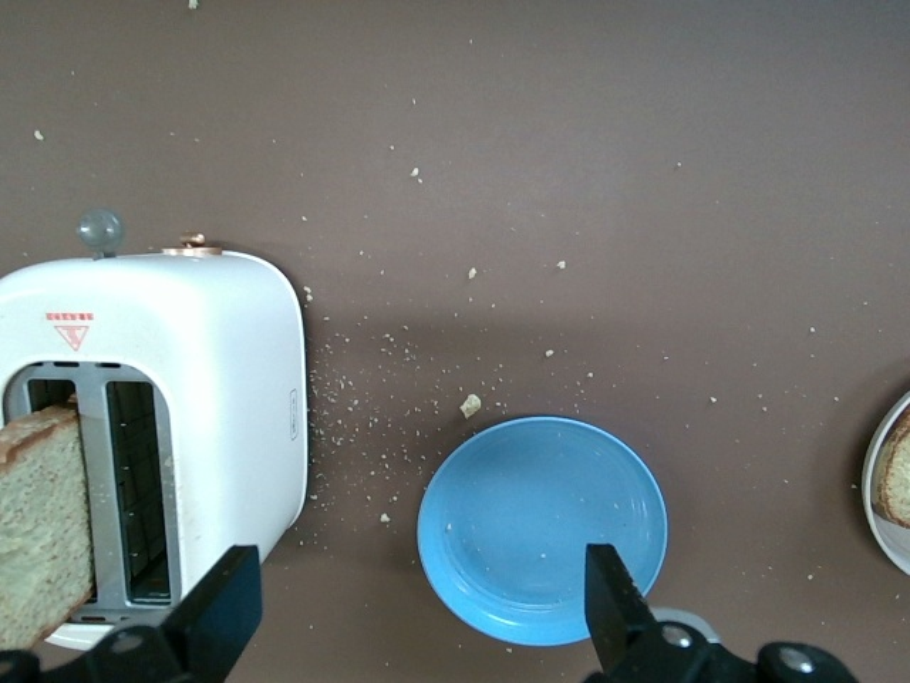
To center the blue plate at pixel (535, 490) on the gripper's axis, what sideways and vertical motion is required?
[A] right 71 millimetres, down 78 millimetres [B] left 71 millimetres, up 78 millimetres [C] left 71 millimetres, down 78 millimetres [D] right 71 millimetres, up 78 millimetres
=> A
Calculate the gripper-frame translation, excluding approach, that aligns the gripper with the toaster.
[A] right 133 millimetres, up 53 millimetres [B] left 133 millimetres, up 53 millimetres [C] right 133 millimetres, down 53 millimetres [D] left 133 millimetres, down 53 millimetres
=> B
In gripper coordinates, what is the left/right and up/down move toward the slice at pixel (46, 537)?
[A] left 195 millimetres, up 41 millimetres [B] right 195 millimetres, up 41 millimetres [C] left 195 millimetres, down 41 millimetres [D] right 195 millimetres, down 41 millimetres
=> C
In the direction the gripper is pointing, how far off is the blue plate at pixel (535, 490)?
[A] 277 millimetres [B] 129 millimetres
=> A
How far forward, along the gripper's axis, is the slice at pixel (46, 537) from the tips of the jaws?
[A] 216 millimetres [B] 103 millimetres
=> B
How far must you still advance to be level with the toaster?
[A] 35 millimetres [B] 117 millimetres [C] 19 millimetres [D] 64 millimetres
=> B
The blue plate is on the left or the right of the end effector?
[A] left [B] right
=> B
